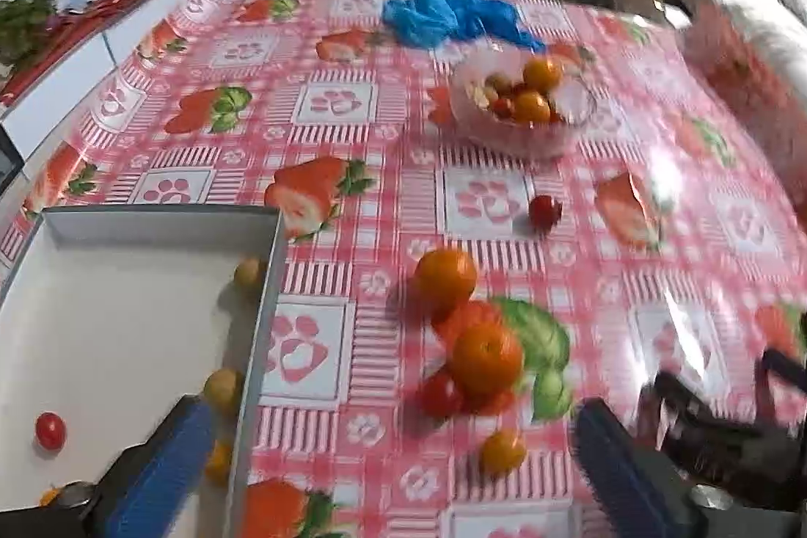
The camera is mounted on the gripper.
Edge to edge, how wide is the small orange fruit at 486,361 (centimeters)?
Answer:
4.0 centimeters
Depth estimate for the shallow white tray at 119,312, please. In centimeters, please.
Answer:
27.1 centimeters
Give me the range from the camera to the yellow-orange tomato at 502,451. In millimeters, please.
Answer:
209 millimeters
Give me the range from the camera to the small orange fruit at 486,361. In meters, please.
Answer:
0.226 meters
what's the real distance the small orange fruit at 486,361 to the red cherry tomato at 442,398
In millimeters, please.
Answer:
30 millimeters
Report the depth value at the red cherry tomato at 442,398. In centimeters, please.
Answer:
22.7 centimeters
